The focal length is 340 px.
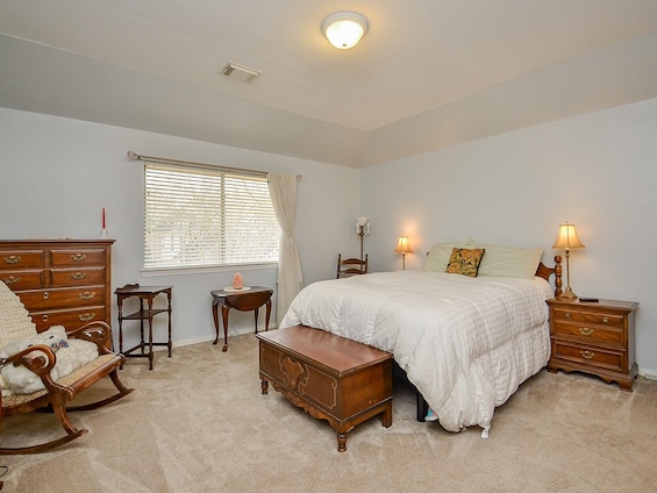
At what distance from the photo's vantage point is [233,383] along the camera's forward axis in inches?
111

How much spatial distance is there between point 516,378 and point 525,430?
1.44 feet

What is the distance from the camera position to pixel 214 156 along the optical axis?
409 cm

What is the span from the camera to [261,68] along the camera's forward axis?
2847mm

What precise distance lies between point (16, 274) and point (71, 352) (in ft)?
3.05

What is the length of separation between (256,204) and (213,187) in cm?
58

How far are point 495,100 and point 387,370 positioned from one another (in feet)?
9.19

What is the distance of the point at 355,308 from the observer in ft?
7.88

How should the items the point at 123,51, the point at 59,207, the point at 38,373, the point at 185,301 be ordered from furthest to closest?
the point at 185,301
the point at 59,207
the point at 123,51
the point at 38,373

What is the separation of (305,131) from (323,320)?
8.44 feet

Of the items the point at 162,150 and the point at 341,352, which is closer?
the point at 341,352

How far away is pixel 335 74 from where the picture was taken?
2926mm

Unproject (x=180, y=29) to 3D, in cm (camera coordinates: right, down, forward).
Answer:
(-100, -148, 235)

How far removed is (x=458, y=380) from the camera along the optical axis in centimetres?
193

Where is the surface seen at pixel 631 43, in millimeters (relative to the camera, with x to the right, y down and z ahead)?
(2205, -1472, 2337)

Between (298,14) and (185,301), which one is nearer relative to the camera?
(298,14)

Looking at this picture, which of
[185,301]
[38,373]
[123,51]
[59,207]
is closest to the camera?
[38,373]

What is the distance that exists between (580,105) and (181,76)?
11.8 feet

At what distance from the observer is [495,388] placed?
2141 millimetres

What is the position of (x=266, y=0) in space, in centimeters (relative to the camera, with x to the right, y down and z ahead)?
(-36, -147, 203)

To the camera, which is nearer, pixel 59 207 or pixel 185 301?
pixel 59 207

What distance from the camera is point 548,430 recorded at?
198 cm

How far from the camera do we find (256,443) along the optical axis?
6.47 feet
